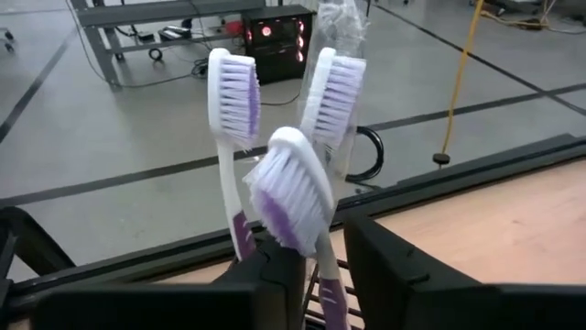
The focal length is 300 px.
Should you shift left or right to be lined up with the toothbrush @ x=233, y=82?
Left.

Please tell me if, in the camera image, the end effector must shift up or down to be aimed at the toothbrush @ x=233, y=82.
Up.

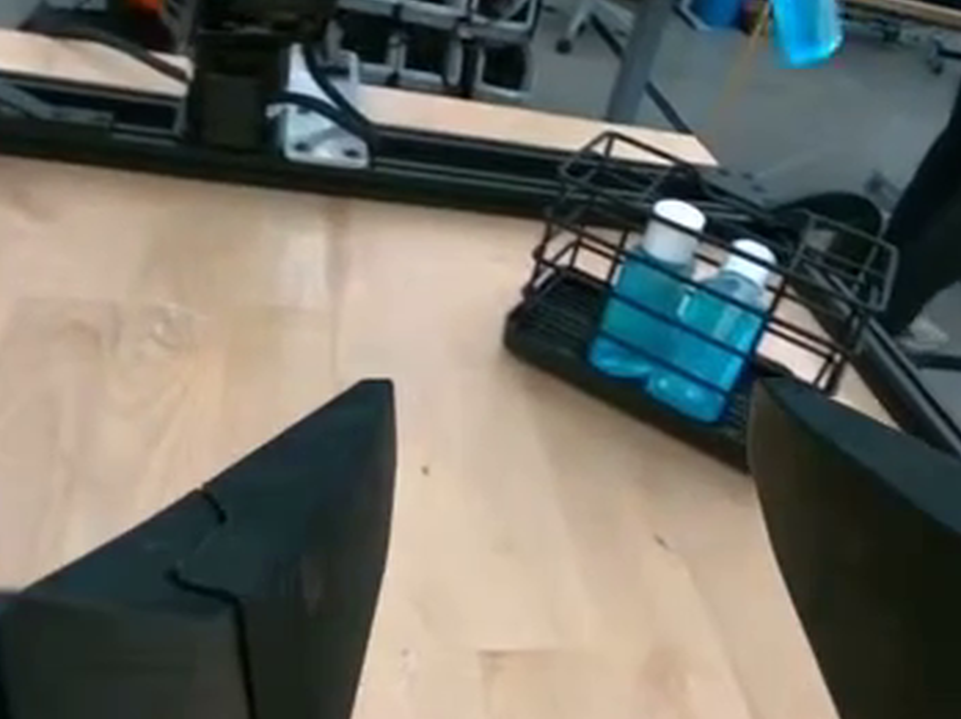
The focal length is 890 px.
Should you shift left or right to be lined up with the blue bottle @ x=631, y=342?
Right.

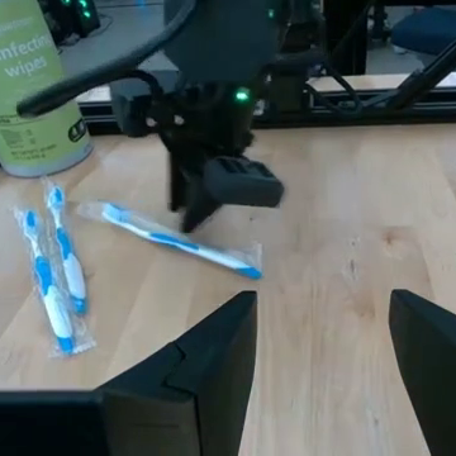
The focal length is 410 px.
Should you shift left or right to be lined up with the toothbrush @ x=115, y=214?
Left.

